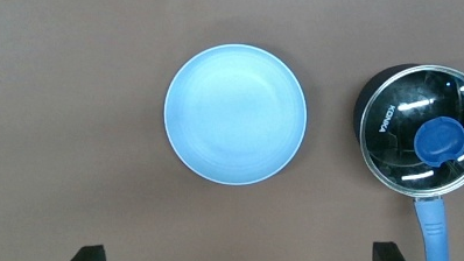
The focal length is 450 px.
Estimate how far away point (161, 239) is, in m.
0.69
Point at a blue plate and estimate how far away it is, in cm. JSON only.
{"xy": [237, 113], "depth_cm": 65.6}
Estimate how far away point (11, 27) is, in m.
0.65
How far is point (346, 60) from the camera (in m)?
0.65
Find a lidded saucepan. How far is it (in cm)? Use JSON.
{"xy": [423, 131], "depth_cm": 54.8}
